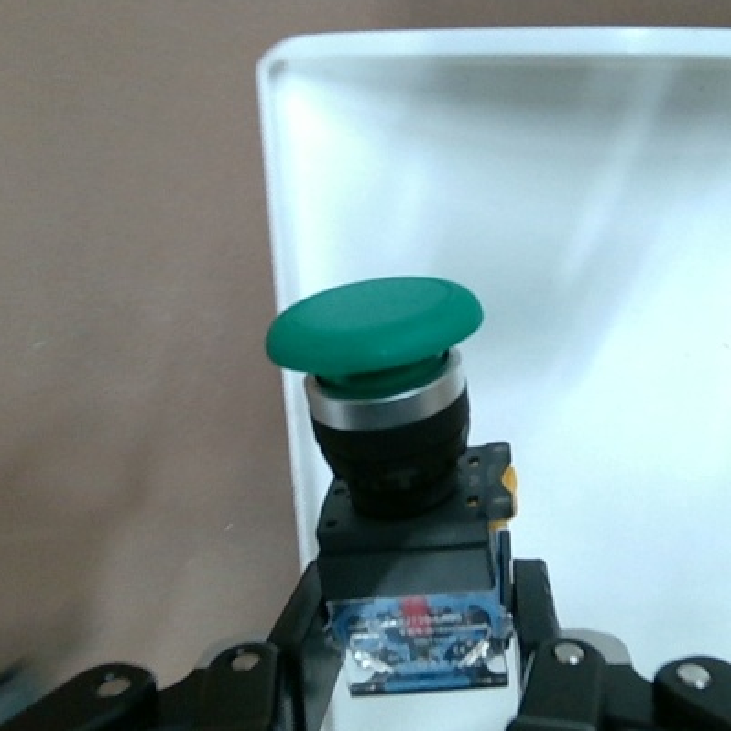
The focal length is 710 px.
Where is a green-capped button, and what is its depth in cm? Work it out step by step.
Location: (350, 334)
Edges: (266, 345), (479, 325)
Apparent size = √((479 − 266)² + (345 − 325)²) = 214 px
True size ≈ 3.9 cm
Distance = focal length × true size ÷ apparent size = 710 × 3.9 ÷ 214 = 12.9 cm
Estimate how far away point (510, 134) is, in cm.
20.6
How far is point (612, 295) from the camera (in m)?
0.226
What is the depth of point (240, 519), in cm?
30.8
